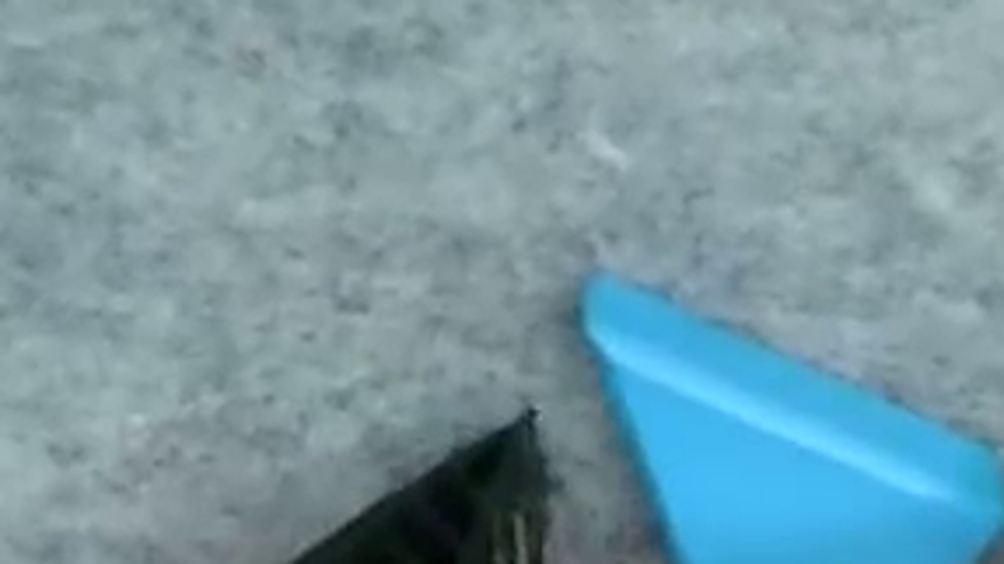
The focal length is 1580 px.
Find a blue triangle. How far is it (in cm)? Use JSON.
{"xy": [823, 516], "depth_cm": 11.2}
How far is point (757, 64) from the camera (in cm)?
10.2
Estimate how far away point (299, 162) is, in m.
0.107
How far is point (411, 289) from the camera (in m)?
0.112
